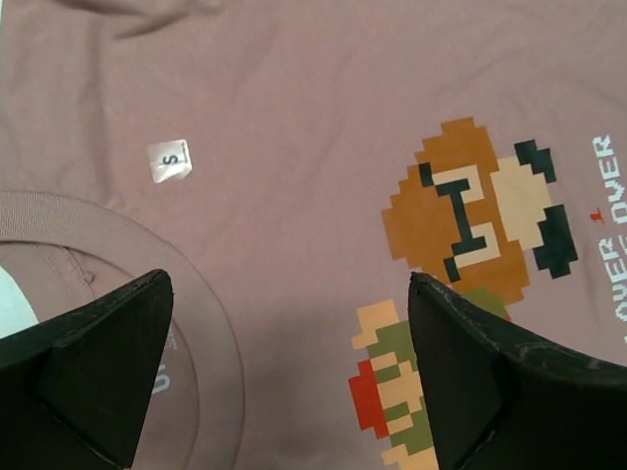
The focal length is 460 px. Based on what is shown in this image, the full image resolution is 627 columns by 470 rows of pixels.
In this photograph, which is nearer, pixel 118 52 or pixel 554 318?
pixel 118 52

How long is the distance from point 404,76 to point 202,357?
188mm

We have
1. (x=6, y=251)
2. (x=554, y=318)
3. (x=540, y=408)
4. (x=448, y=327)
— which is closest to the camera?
(x=540, y=408)

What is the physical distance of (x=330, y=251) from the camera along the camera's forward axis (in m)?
0.241

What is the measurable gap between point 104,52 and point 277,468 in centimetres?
22.8

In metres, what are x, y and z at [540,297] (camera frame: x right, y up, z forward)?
(0.129, -0.036, 0.262)

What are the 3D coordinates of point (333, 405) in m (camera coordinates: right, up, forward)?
(0.010, -0.087, 0.234)

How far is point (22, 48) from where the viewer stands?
8.76 inches

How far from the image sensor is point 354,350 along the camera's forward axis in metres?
0.239

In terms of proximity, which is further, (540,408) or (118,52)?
(118,52)

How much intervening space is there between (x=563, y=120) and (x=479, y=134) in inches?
2.29

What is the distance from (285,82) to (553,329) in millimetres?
205

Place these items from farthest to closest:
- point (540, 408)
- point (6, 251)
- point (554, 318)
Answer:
1. point (554, 318)
2. point (6, 251)
3. point (540, 408)

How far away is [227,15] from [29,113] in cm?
11.3

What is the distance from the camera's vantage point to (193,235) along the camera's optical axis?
0.228m

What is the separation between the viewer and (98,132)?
224mm

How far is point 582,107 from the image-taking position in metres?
0.281

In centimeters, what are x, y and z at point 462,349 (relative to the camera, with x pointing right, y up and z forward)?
(3.1, -2.4, 9.7)

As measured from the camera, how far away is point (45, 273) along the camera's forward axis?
21.4 centimetres

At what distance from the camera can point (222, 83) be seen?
0.784 feet

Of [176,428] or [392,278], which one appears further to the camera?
[392,278]

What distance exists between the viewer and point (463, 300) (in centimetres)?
11.6

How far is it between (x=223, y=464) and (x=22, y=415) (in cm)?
17.1
